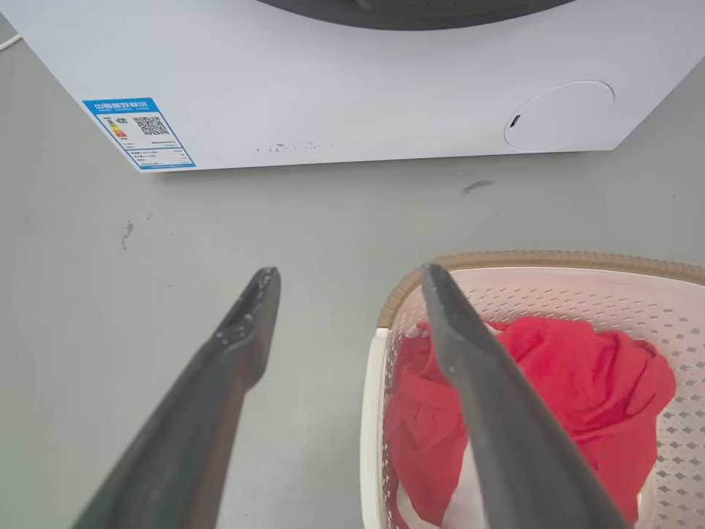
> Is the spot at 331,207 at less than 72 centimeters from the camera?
yes
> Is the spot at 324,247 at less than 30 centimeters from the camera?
no
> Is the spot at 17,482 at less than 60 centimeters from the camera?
yes
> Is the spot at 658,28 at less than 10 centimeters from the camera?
no
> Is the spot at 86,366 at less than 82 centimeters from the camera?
yes
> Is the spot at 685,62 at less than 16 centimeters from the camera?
no
